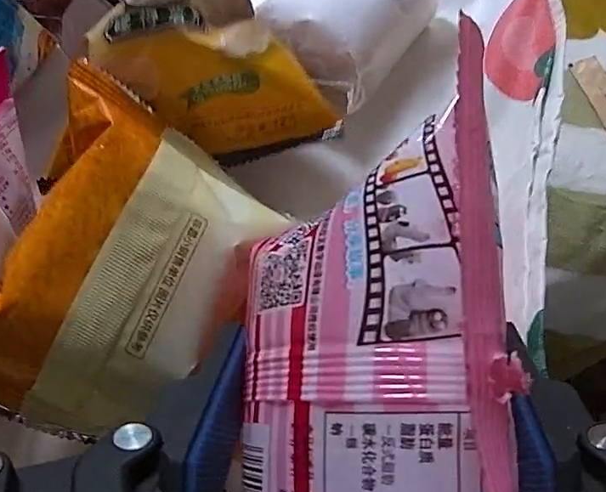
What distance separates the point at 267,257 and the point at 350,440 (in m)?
0.05

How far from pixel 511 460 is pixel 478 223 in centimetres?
4.1

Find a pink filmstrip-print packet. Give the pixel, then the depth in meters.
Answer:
(406,330), 0.087 meters

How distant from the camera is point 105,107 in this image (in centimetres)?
14.3

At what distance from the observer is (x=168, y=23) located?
161 millimetres

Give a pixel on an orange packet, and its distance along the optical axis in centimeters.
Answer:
[92,271], 12.5 centimeters

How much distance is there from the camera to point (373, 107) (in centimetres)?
21.2

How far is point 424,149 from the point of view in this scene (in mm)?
97

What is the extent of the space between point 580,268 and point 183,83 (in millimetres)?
362

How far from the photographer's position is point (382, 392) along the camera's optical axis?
85mm

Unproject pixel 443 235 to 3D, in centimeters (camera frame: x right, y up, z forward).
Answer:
(2.5, 0.2, 9.0)

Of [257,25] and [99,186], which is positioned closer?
[99,186]

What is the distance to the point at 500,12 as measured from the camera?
22.2 cm

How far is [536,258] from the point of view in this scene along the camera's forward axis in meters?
0.13

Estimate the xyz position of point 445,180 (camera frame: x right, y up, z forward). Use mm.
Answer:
(26, 12, 92)

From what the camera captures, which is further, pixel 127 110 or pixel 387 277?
pixel 127 110

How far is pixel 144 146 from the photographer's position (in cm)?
14.1

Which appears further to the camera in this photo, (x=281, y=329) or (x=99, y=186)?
(x=99, y=186)

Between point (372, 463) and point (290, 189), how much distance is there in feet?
0.44
